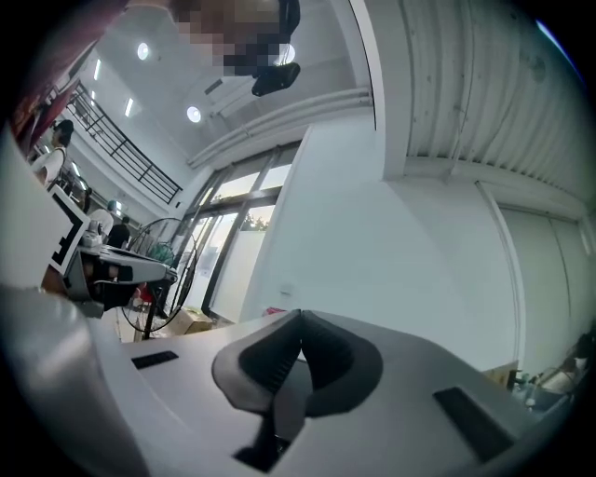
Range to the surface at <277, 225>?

Somewhere near 157.3cm.

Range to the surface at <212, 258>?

Somewhere near 234.0cm.

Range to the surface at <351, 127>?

Somewhere near 222.0cm.

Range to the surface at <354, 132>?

Somewhere near 207.6cm.

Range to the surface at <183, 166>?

Somewhere near 438.8cm.

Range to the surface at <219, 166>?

Somewhere near 441.3cm.

